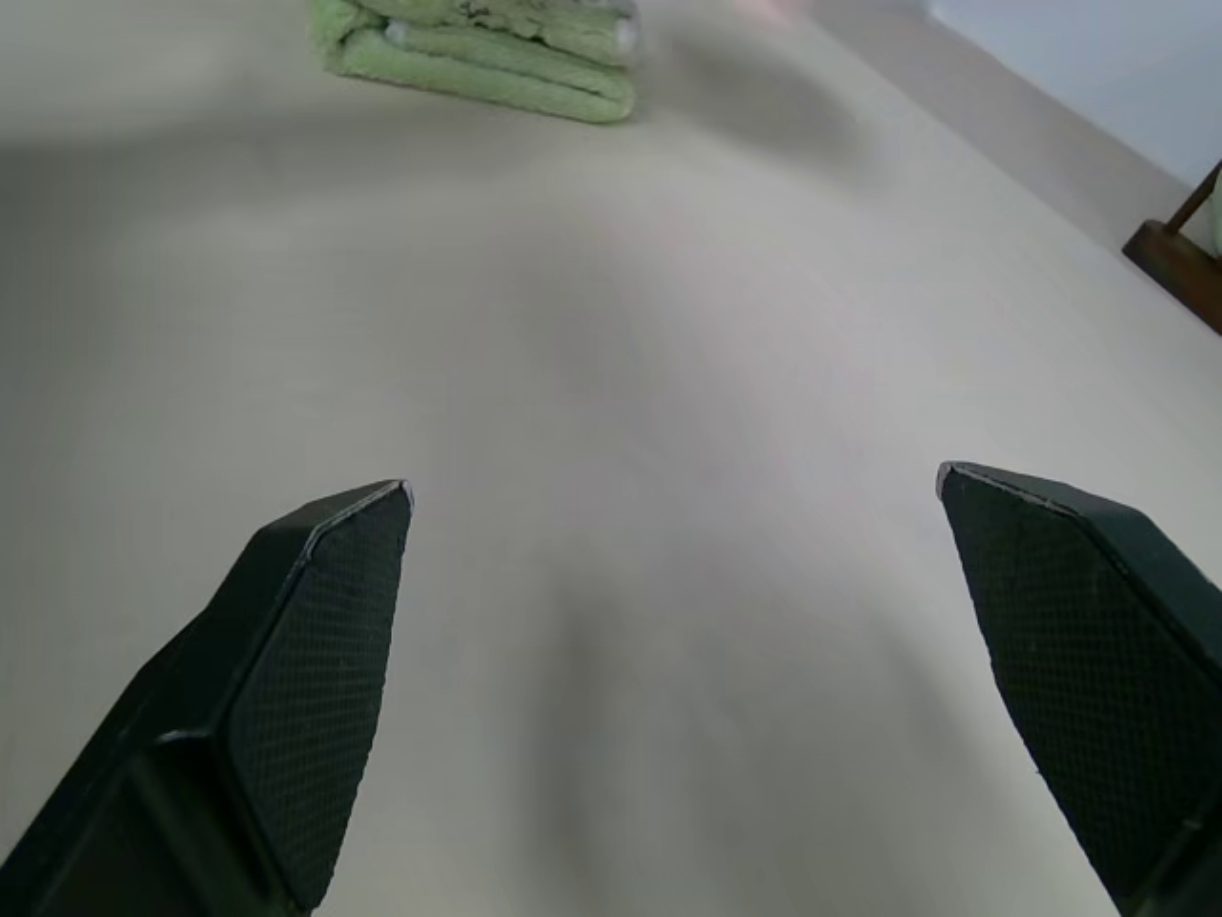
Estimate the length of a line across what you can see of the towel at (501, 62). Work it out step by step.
Actual span ≈ 13.7 cm
Edges: (325, 62), (604, 62)
Span in pixels = 604 − 325 = 279 px
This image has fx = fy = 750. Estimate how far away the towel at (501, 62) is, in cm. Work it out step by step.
Distance from the camera = focal length × actual span ÷ span in pixels = 750 × 13.7 ÷ 279 = 36.8 cm
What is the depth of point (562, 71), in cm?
37.1
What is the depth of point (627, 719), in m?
0.172
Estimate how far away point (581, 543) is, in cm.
20.2
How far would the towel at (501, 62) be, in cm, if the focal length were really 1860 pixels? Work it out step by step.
Distance from the camera = focal length × actual span ÷ span in pixels = 1860 × 13.7 ÷ 279 = 91.3 cm
